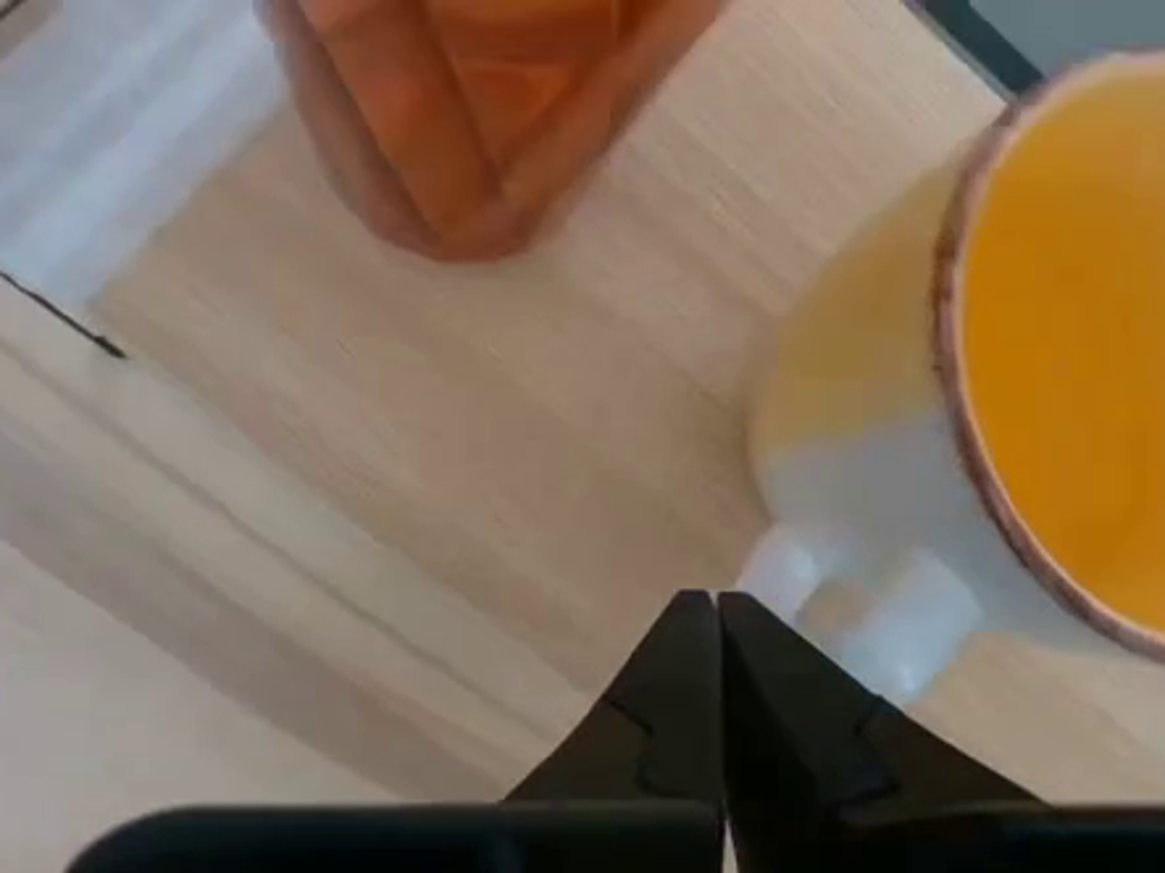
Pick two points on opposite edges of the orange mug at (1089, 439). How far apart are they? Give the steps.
Actual size ≈ 7.3 cm
Endpoints: (1055, 79), (1109, 639)
Size in the image = √((1109 − 1055)² + (639 − 79)²) = 563 px
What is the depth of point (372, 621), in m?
0.339
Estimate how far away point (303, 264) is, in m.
0.184
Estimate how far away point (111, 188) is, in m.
0.176
